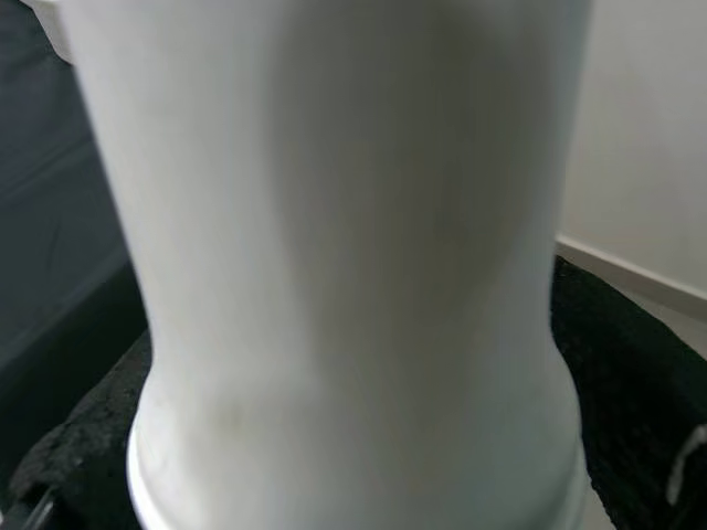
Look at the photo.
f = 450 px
what depth is point x=96, y=278 at
a) 13.2 cm
b) 19.2 cm

b) 19.2 cm

what depth is point x=687, y=358 at
a) 6.0 cm
b) 13.2 cm

a) 6.0 cm

what depth is point x=432, y=357 at
a) 3.2 cm
b) 6.1 cm

b) 6.1 cm

what depth is point x=45, y=159 at
a) 23.1 cm
b) 41.4 cm

a) 23.1 cm

